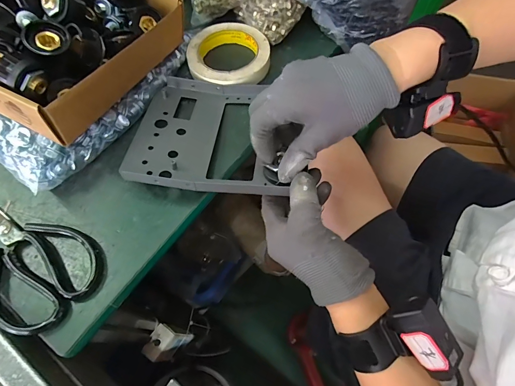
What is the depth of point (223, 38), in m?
0.385
